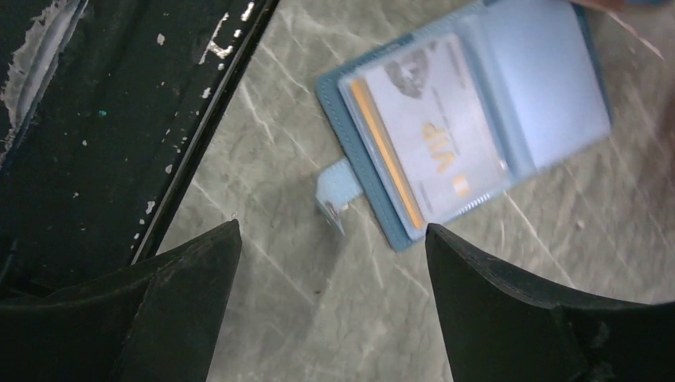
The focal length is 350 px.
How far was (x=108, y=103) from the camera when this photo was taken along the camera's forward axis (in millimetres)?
155

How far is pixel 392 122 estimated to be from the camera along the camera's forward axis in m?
0.174

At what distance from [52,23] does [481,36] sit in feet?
0.648

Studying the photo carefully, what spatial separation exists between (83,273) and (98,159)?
5.6cm

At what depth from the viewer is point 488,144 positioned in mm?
188

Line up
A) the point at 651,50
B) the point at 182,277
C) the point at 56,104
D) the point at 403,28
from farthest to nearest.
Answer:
the point at 651,50
the point at 403,28
the point at 56,104
the point at 182,277

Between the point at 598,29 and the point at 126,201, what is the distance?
0.906 ft

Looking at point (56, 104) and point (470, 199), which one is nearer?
point (56, 104)

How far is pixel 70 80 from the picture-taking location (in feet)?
0.494

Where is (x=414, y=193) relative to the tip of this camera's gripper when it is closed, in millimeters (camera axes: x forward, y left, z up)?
(35, -43, 16)

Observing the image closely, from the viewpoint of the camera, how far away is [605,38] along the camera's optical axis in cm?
20.4

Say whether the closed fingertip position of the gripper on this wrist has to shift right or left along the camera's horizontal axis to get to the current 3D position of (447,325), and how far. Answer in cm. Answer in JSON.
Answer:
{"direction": "right", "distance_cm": 4.2}

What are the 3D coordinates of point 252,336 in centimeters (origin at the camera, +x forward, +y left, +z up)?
(18.8, 5.0, -8.0)

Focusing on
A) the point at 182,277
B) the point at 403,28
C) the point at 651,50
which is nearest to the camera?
the point at 182,277

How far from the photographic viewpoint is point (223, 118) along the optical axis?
6.61 inches

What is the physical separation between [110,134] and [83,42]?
0.133 feet

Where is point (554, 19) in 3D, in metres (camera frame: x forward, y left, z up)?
(0.184, -0.113, 0.091)

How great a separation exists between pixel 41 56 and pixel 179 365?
0.142 meters

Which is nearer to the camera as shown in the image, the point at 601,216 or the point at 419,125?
the point at 419,125

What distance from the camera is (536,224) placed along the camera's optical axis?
0.215 m

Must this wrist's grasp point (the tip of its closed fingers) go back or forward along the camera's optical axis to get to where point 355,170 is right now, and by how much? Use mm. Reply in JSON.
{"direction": "forward", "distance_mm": 32}

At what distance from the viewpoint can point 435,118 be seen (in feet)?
0.588

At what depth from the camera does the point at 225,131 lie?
0.169 m

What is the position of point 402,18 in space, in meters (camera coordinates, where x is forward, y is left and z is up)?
(0.178, -0.030, 0.088)

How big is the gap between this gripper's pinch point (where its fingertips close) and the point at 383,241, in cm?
5.5

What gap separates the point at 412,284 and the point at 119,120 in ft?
0.571

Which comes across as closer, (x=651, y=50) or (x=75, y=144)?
(x=75, y=144)
